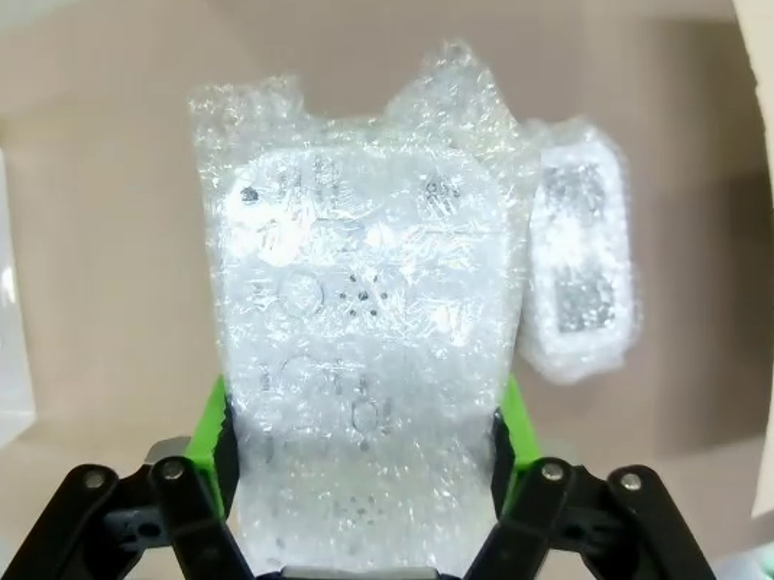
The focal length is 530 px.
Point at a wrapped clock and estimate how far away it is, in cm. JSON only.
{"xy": [353, 320], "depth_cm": 11.7}
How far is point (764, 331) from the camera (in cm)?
33.3
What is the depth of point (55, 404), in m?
0.46
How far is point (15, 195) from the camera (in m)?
0.45
